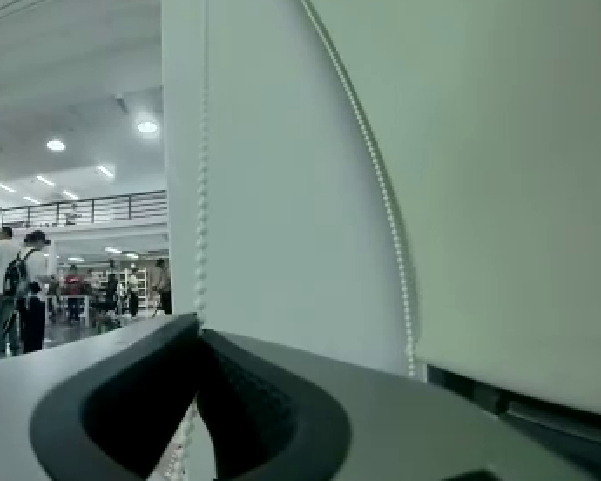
Operator: Depth of point (21,33) minus depth of point (70,373) in inches? Just the number.
Robot: 24.1
Operator: 30 inches — is point (154,49) closer than that to the camera?
Robot: no
Operator: What's farther from the viewpoint: point (135,35) or point (284,204)?
Robot: point (135,35)
Operator: Is point (283,215) less than 15 inches from the camera?
Robot: yes
Operator: What's the z-distance of point (256,325) from the camera in inches? Just the number.
Robot: 9.5
Operator: How long would a straight line from point (283,215) to point (21,33) be in inches? Just the number.
Robot: 80.0
